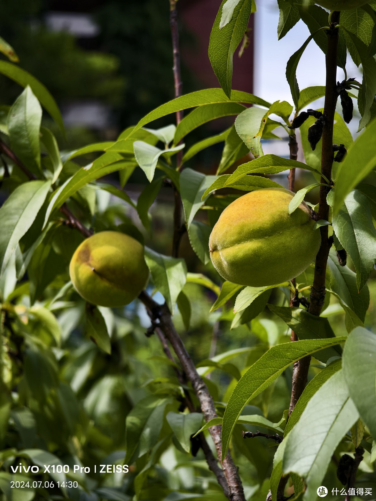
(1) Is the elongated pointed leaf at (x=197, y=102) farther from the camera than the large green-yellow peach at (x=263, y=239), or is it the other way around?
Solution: the elongated pointed leaf
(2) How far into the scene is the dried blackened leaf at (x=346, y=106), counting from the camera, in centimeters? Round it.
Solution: approx. 40 centimeters
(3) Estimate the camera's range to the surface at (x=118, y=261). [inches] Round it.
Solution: approx. 20 inches
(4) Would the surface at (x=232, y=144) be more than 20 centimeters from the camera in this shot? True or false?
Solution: true
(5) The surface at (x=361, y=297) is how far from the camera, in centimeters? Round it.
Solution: approx. 45 centimeters
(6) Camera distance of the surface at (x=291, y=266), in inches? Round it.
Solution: approx. 15 inches
